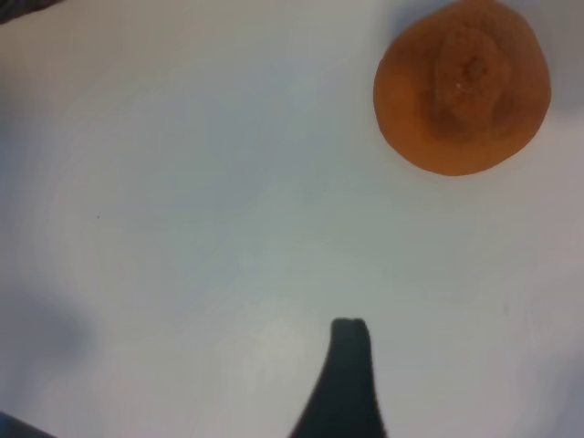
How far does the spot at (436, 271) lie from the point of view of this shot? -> 273 millimetres.
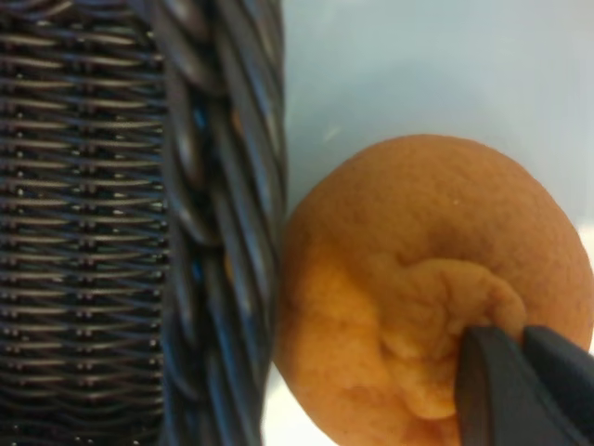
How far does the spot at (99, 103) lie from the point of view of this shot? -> 150 millimetres.
